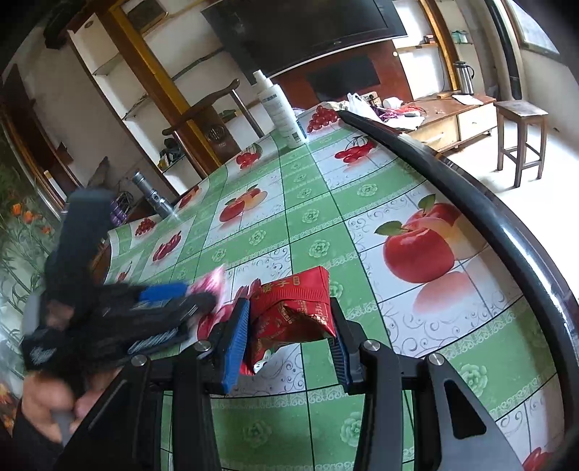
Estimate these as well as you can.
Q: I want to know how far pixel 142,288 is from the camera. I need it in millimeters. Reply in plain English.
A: The range from the camera to pixel 142,288 is 180 millimeters.
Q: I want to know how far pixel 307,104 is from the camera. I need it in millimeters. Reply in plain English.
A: The range from the camera to pixel 307,104 is 1311 millimeters.
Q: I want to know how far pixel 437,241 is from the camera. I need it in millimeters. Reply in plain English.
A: The range from the camera to pixel 437,241 is 142 millimeters.
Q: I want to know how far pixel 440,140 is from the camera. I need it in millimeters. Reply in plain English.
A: The range from the camera to pixel 440,140 is 1134 millimeters.
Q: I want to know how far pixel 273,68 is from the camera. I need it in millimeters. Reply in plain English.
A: The range from the camera to pixel 273,68 is 1052 millimeters.
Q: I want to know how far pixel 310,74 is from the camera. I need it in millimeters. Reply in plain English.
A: The range from the camera to pixel 310,74 is 1174 millimeters.
